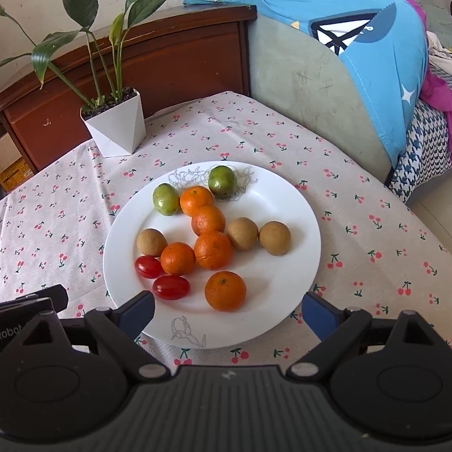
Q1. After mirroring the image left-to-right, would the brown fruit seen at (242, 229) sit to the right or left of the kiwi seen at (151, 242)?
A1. Left.

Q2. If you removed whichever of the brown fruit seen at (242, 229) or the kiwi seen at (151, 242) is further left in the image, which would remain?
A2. The brown fruit.

